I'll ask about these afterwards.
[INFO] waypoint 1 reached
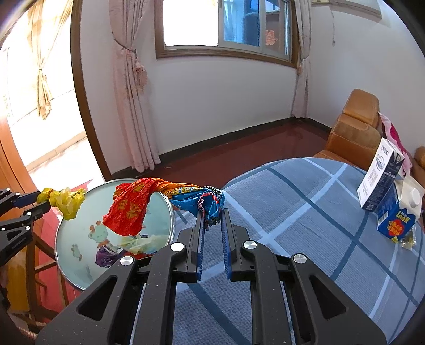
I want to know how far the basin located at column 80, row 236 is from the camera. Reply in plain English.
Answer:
Looks like 230 mm.
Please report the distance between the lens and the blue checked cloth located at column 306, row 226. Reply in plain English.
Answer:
Depth: 195 mm.
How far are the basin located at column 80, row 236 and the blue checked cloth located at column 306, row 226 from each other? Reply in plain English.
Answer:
Somewhere around 397 mm.
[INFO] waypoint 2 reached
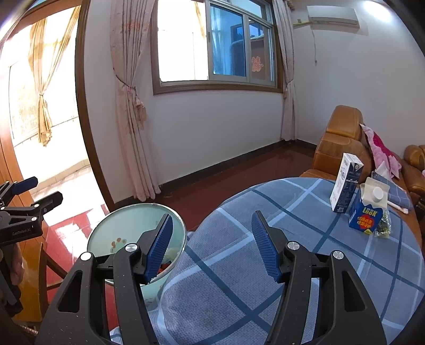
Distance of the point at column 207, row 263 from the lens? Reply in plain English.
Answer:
Roughly 223 mm from the viewpoint.
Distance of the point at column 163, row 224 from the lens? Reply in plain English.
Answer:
That's 102 mm.
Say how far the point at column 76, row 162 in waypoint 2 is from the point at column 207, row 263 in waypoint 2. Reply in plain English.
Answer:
~3035 mm
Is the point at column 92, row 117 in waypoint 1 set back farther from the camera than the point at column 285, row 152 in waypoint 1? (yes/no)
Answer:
no
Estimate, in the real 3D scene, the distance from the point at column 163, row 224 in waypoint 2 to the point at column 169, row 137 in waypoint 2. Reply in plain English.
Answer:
Just about 1263 mm.
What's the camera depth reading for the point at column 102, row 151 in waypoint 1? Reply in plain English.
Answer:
Close to 969 mm.
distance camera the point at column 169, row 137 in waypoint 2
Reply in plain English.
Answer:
Looks like 1282 mm.
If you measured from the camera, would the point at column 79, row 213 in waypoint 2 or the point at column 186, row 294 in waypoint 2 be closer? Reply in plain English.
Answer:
It's the point at column 186, row 294 in waypoint 2.
